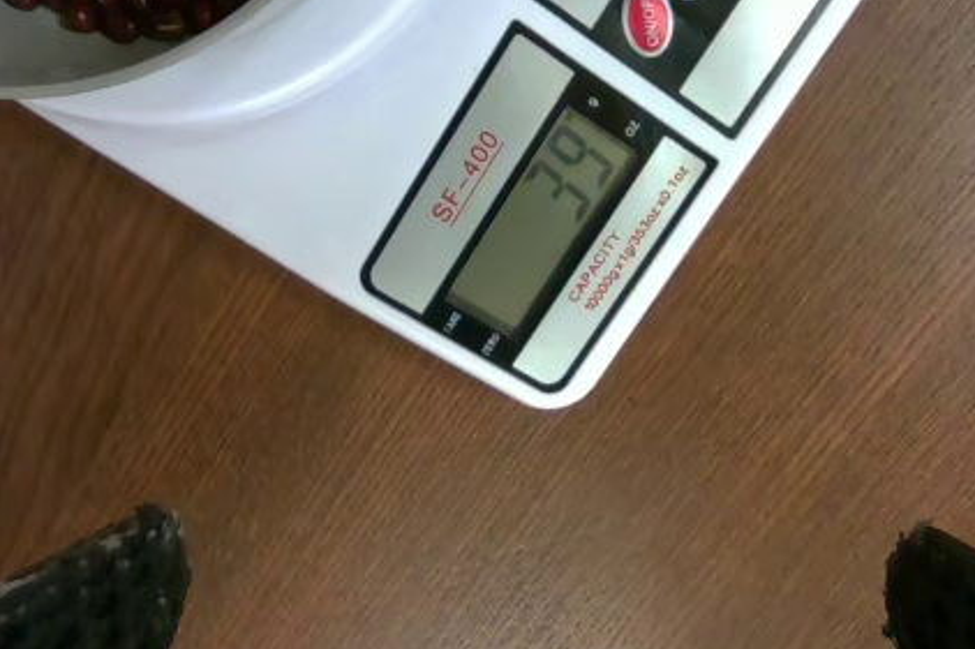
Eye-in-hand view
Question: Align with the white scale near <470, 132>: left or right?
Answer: left

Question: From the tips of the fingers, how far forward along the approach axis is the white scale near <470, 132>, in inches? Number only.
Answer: 3.7

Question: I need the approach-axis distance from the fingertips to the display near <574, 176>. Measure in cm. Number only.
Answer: 9.4

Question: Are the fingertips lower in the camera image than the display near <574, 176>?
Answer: yes

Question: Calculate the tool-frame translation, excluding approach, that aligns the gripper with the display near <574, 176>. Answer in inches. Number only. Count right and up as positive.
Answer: [0.2, 0.9]

